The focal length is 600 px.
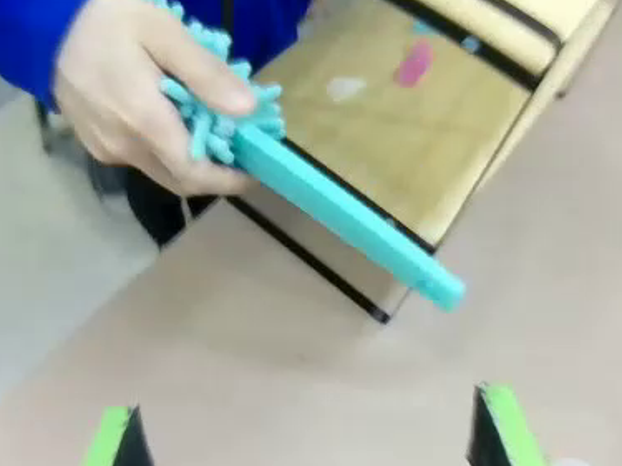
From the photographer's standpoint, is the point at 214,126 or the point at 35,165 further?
the point at 35,165

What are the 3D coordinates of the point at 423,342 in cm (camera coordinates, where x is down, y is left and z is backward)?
(10.2, -10.7, -55.3)

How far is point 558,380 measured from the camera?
1.801 ft

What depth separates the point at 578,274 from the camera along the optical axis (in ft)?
1.987

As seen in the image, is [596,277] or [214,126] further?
[596,277]

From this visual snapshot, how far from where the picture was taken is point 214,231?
585 mm

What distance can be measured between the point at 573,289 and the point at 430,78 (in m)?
0.278

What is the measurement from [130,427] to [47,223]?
5.233ft

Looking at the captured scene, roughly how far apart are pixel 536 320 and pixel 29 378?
19.33 inches

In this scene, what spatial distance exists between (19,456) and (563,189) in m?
0.630

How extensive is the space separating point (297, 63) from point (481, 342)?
310 mm

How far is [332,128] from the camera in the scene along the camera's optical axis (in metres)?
0.455

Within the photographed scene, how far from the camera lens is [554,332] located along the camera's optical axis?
22.50 inches

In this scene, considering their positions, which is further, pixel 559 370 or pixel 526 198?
pixel 526 198

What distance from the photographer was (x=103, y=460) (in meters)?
0.109

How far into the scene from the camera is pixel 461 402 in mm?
530

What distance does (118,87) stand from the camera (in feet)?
0.902

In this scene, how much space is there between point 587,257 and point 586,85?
0.878 ft

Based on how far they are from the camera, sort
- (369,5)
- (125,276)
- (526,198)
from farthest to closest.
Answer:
(125,276), (526,198), (369,5)

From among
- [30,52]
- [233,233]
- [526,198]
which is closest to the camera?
[30,52]

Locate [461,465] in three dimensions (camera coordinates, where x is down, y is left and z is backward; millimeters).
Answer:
(207, -138, -503)

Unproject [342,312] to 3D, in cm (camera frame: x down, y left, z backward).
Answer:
(7.4, -3.0, -55.9)

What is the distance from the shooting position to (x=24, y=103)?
1.709 metres
